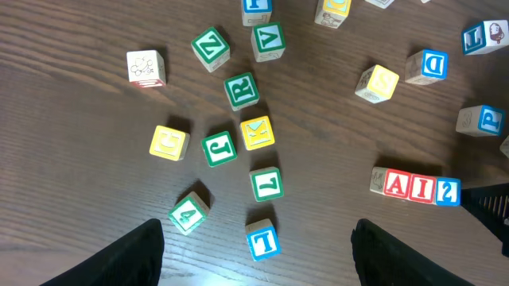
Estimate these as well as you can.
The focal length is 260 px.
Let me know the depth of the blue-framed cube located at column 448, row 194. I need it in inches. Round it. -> Depth: 11 in.
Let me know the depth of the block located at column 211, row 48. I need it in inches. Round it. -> Depth: 10 in.
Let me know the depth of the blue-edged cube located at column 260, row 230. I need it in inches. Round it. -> Depth: 11 in.
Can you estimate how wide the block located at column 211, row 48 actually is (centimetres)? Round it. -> Roughly 3 cm.
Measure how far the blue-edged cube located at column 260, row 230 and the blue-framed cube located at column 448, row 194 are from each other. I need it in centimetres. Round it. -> I get 21 cm.
